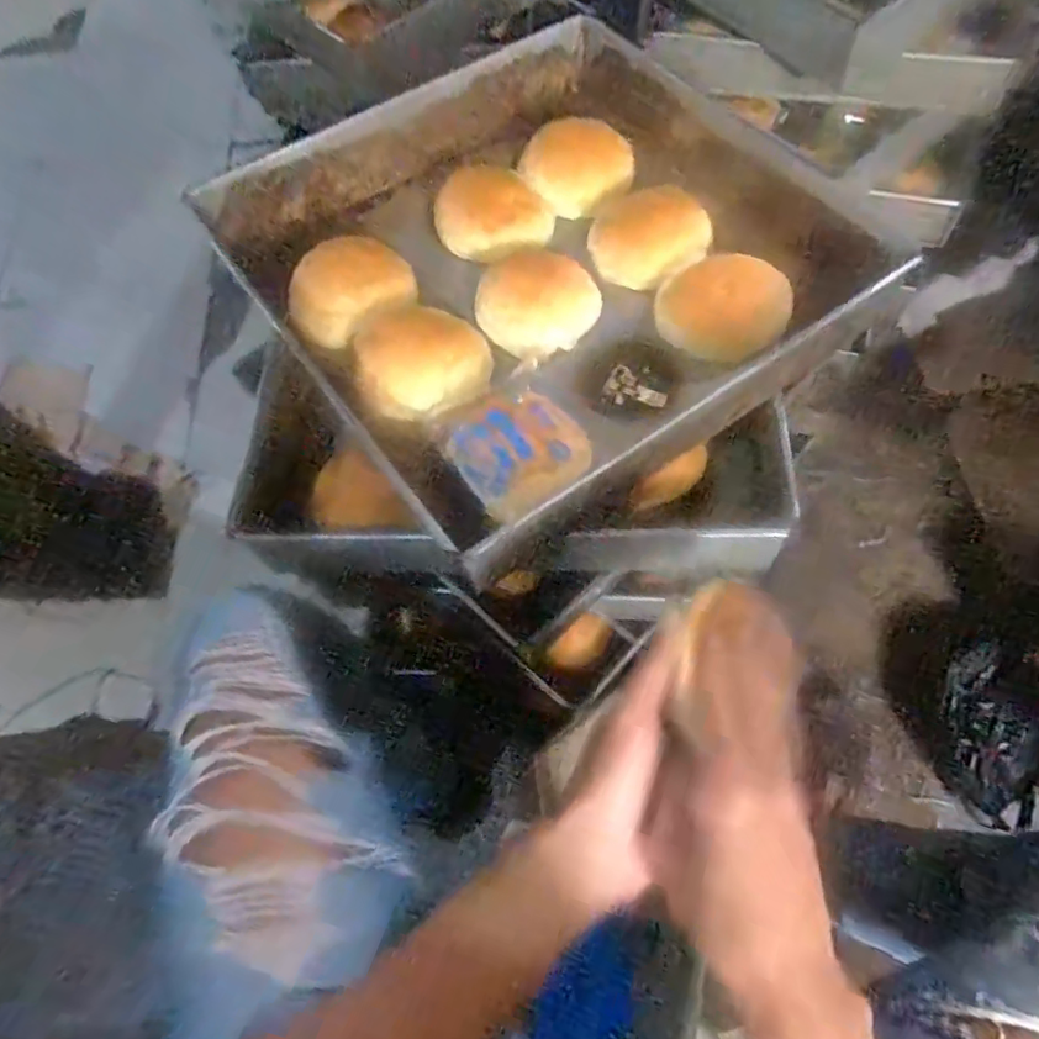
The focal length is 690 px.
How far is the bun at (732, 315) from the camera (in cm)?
54.4
